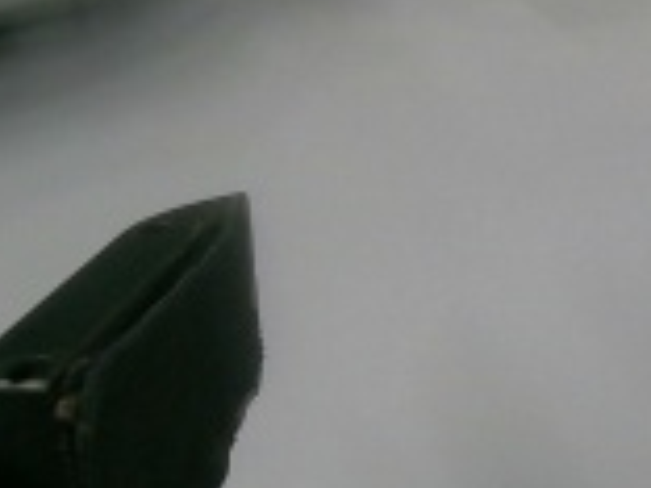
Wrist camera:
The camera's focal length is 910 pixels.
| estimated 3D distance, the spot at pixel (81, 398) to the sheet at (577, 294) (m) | 0.181 |
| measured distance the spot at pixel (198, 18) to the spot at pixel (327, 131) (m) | 0.109 |
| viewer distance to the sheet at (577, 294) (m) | 0.229 |
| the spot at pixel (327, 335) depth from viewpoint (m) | 0.246 |
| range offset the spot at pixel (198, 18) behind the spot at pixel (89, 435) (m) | 0.319 |
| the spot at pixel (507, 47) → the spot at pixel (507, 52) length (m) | 0.003 |
